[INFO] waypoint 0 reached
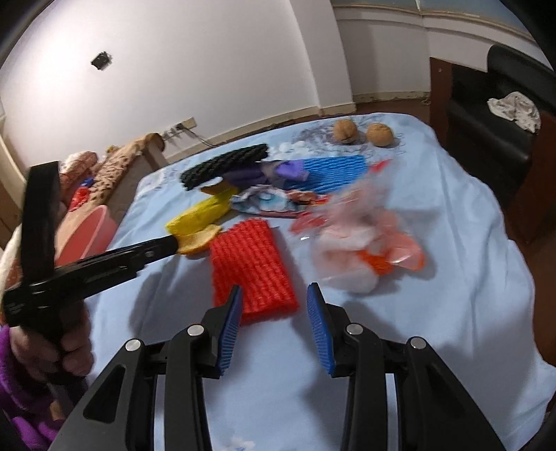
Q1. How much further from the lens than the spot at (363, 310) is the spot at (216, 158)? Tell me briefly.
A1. Approximately 0.075 meters.

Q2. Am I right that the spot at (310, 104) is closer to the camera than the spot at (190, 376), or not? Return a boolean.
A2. false

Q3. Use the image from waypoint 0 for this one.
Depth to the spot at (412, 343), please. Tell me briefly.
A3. Approximately 0.061 meters.

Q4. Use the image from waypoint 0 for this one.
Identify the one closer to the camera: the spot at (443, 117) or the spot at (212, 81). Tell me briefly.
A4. That would be the spot at (443, 117).

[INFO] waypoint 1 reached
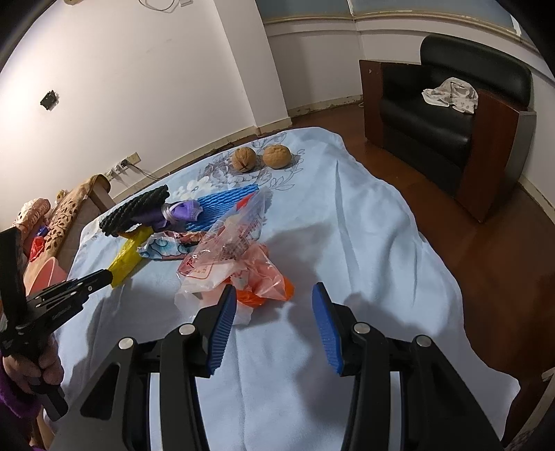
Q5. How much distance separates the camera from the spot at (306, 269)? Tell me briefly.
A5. It's 0.169 meters away.

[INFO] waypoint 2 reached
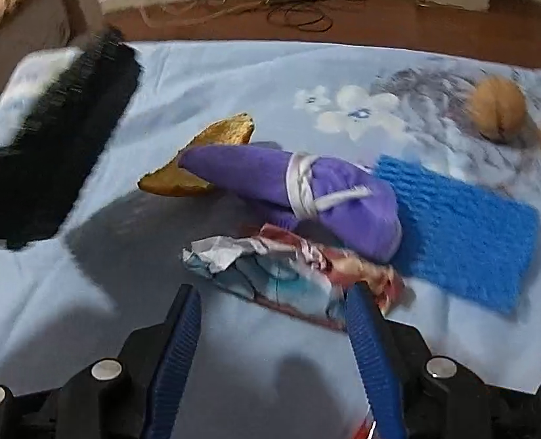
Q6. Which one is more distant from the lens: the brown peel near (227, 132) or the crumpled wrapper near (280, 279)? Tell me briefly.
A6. The brown peel is the more distant one.

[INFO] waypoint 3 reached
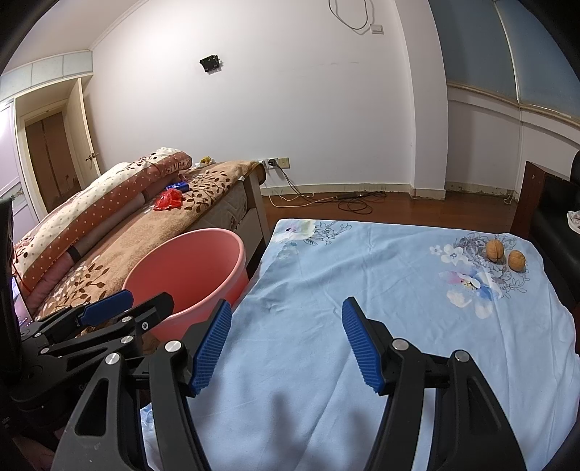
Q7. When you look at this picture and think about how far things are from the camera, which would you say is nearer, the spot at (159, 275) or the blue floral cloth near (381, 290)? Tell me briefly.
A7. The blue floral cloth near (381, 290) is nearer.

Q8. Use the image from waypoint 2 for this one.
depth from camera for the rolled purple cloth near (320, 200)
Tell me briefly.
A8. Somewhere near 0.162 meters.

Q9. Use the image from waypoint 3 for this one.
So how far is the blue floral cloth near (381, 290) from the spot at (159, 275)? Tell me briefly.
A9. They're about 0.385 meters apart.

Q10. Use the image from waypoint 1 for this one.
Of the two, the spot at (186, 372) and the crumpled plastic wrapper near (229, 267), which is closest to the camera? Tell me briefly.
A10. The spot at (186, 372) is nearer the lens.

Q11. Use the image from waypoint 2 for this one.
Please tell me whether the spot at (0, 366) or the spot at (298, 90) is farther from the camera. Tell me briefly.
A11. Looks like the spot at (298, 90).

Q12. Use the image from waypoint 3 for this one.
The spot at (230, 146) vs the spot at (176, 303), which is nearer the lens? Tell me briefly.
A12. Looks like the spot at (176, 303).

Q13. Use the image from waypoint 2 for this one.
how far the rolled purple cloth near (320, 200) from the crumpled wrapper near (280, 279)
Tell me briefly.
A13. I get 0.035 meters.

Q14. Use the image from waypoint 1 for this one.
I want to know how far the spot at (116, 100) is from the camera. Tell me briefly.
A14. 1.017 meters.

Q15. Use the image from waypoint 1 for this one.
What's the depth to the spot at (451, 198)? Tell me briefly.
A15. 0.769 meters, roughly.

